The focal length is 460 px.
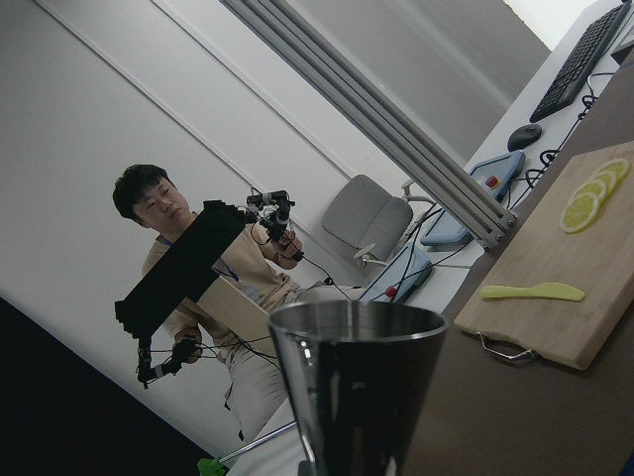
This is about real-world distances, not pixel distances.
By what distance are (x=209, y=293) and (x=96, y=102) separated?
5.572 ft

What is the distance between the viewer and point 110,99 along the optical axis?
8.022ft

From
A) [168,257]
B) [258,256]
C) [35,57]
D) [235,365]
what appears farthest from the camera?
[35,57]

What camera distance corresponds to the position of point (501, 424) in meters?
0.480

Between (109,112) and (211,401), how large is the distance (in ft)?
5.345

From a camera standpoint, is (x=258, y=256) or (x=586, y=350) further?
(x=258, y=256)

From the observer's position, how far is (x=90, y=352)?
7.685ft

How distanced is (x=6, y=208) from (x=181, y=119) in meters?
0.984

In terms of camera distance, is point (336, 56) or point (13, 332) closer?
point (336, 56)

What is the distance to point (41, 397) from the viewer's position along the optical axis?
222.1cm

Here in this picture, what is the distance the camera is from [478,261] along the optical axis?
0.753 metres

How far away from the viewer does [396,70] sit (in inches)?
112.79

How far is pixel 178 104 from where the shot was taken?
8.301 ft

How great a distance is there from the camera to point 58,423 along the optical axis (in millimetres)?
2229

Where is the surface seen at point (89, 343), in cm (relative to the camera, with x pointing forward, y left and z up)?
(234.3, 116.0, -52.4)

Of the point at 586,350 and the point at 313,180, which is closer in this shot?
the point at 586,350

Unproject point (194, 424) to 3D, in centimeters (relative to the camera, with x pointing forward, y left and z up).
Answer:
(244.0, 65.1, -97.6)

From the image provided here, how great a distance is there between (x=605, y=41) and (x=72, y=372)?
8.318ft

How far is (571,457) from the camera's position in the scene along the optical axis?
1.284 ft

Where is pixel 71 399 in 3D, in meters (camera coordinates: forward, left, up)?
(2.254, 1.205, -0.777)

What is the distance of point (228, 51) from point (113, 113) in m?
0.723

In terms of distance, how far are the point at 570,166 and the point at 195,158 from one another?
214.5cm

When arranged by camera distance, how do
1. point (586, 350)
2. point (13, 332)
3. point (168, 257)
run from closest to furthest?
1. point (586, 350)
2. point (168, 257)
3. point (13, 332)
